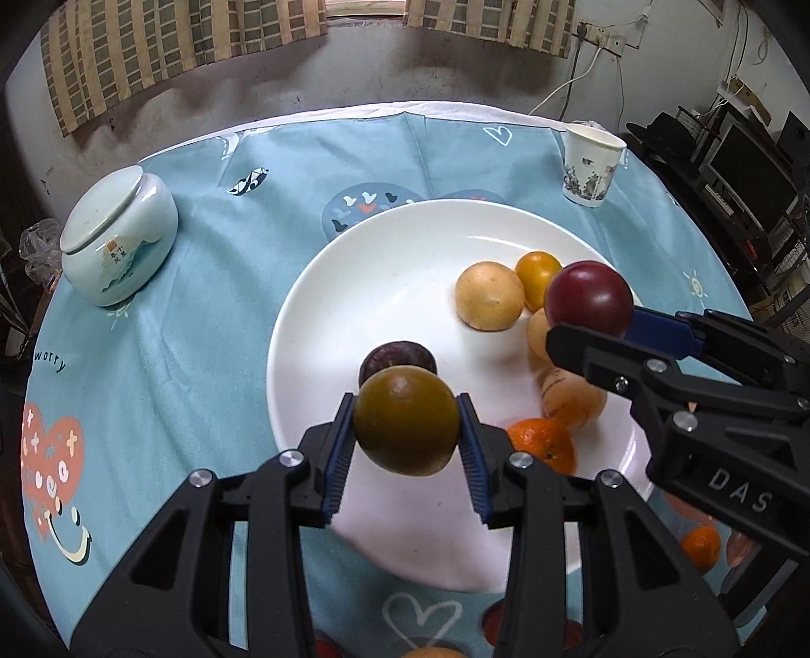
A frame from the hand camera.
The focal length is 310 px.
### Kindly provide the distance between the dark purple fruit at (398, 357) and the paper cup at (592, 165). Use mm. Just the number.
280

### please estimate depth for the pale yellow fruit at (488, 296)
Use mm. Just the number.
179

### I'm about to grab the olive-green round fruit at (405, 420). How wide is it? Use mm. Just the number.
36

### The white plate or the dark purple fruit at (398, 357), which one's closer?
dark purple fruit

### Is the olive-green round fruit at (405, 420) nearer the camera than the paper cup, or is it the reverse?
olive-green round fruit

